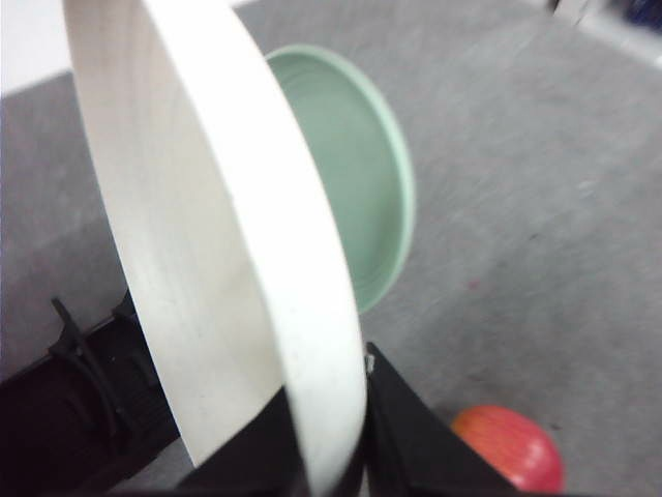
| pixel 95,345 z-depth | 36.5 cm. |
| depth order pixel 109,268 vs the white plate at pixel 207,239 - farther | Pixel 109,268. |
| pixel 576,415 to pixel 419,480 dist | 36.3 cm. |
